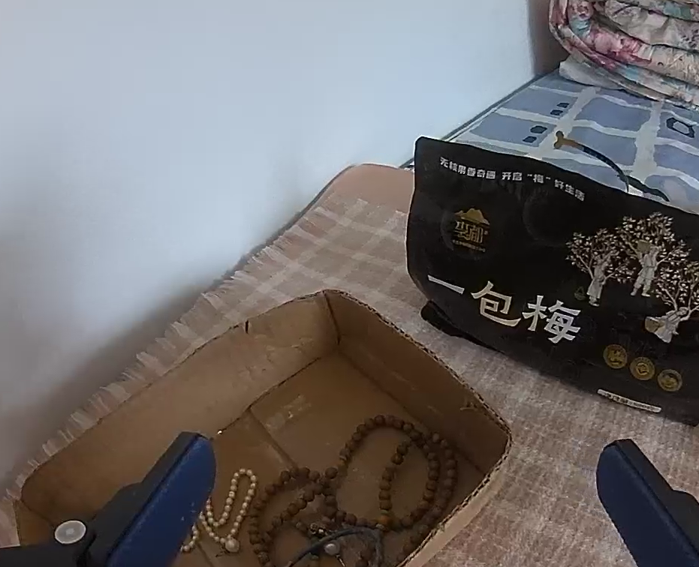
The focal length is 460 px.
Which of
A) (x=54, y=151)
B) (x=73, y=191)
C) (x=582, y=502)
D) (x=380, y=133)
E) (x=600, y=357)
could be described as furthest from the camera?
(x=380, y=133)

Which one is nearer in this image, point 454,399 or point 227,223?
point 454,399

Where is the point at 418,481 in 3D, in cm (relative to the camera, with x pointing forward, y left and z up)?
(24.6, -3.8, -11.4)

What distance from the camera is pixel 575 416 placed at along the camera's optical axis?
0.878ft

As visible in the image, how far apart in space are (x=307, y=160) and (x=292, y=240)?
98 mm

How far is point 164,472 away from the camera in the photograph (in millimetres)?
90

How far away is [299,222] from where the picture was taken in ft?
1.595

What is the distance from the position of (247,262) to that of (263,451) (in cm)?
21.6

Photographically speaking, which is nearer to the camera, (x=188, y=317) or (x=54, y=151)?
(x=54, y=151)

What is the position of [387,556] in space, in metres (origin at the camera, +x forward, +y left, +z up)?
(0.215, -0.017, -0.145)

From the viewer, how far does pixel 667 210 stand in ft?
0.632

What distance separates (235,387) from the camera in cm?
29.8

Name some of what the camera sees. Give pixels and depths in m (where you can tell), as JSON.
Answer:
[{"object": "white pearl necklace", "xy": [233, 505]}, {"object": "black snack bag", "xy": [594, 299], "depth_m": 0.251}, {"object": "shallow cardboard box", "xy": [444, 404], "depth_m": 0.250}, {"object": "brown wooden bead necklace", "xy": [391, 479]}]

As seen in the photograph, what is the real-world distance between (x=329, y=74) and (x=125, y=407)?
0.397 metres

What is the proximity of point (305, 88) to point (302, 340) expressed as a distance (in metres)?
0.285

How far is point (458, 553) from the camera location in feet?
0.708

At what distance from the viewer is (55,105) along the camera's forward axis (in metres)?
0.272

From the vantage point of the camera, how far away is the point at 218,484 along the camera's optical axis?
268mm
